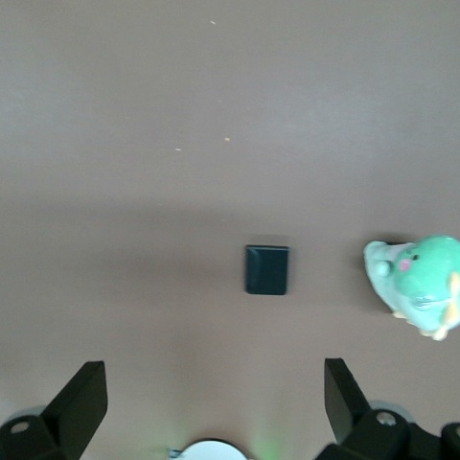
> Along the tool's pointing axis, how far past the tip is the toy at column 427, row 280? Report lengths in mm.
Approximately 282 mm.
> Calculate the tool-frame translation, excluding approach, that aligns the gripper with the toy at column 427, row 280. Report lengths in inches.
Right 9.6 in, down 1.3 in.
